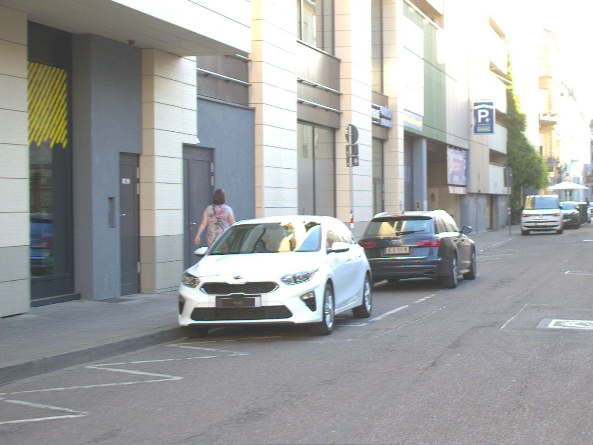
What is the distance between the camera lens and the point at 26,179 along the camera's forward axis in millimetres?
16037

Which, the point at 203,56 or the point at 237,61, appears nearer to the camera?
the point at 203,56

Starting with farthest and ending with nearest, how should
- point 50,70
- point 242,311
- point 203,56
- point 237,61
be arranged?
point 237,61, point 203,56, point 50,70, point 242,311

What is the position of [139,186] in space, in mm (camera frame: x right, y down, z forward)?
(-2464, -562, 19929)

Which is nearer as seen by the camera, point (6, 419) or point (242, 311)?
point (6, 419)

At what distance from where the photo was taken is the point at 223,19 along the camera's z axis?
1918 cm

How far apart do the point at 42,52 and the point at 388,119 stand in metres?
21.8

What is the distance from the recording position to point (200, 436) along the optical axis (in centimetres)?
848

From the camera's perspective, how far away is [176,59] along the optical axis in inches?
817

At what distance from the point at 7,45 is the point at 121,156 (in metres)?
3.72

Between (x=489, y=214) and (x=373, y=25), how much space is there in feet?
94.6

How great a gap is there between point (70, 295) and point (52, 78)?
3021 mm

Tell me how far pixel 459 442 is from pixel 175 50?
13.5 meters

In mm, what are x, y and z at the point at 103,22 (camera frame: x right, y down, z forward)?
(-2631, -2714, 17385)

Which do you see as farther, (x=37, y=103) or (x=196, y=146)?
(x=196, y=146)

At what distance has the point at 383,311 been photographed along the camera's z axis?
18.3 metres

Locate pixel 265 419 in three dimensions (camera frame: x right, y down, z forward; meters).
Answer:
(-0.22, 1.40, 9.14)

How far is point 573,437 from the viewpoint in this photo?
8.42m

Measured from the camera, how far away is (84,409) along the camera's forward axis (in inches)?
382

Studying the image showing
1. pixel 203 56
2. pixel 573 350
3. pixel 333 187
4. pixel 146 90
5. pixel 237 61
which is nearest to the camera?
pixel 573 350

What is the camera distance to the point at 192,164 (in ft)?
70.4

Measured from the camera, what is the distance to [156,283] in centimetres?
2037

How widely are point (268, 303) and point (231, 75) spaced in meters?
10.3
